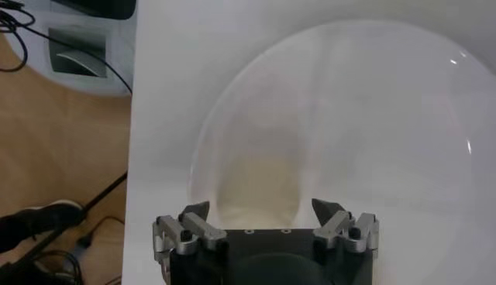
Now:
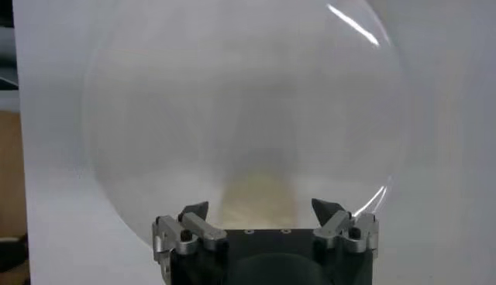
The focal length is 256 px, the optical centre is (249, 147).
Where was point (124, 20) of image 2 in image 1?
[242, 82]
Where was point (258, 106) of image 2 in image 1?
[358, 179]
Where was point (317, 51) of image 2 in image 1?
[434, 131]
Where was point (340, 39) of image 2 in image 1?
[465, 123]
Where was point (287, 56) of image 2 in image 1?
[400, 132]
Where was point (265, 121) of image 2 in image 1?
[362, 196]
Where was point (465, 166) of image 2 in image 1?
out of view
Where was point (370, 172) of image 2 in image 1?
[465, 263]
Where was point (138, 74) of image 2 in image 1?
[245, 135]
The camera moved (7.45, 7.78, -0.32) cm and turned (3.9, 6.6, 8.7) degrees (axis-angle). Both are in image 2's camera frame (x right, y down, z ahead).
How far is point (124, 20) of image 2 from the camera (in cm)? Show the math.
In image 1: (242, 82)
Lens distortion: small
With the camera's turn undone = (242, 82) rotated by (-3.9, -6.6, -8.7) degrees = (204, 104)
Disparity in y = 104 − 20 = 84 px
Pixels from centre = 104 − 147 = -43 px
Depth = (focal length × move down − pixels from centre × move ahead) ÷ disparity = (256 × 7.78 − (-43) × (-0.32)) ÷ 84 = (1991.68 − 13.76) ÷ 84 = 1977.92 ÷ 84 = 23.5 cm
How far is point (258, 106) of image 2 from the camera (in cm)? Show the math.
In image 1: (358, 179)
Lens distortion: small
With the camera's turn undone = (358, 179) rotated by (-3.9, -6.6, -8.7) degrees = (330, 181)
Disparity in y = 181 − 106 = 75 px
Pixels from centre = 181 − 147 = 34 px
Depth = (focal length × move down − pixels from centre × move ahead) ÷ disparity = (256 × 7.78 − 34 × (-0.32)) ÷ 75 = (1991.68 − (-10.88)) ÷ 75 = 2002.56 ÷ 75 = 26.7 cm
